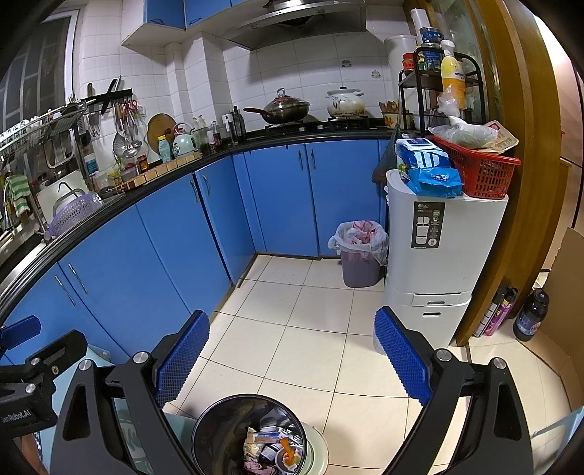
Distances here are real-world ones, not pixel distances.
The distance of pixel (x=333, y=218) from pixel (x=294, y=180) is about 310 mm.
A string stretched from pixel (x=101, y=278) to pixel (x=382, y=261) would measure 1234 mm.
Relative to the camera, pixel (x=335, y=129) sits at a depth of 1095 mm.
The segment joining pixel (x=121, y=185) and pixel (x=335, y=129) has a length of 1097 mm.
The distance between the lens and pixel (x=382, y=261) is 1095 mm.
Pixel (x=255, y=280) is at a depth of 1409 mm.
